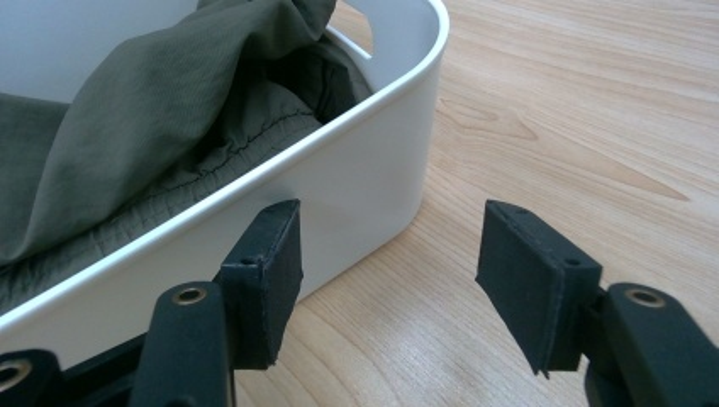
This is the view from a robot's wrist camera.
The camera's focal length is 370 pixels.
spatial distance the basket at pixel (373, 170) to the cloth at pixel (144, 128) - 5.1 inches.
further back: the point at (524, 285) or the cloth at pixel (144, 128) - The cloth at pixel (144, 128).
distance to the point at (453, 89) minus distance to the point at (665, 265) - 3.2 inches.
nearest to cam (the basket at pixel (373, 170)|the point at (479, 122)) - The basket at pixel (373, 170).
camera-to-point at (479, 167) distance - 7.7 inches.
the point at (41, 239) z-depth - 7.1 inches.
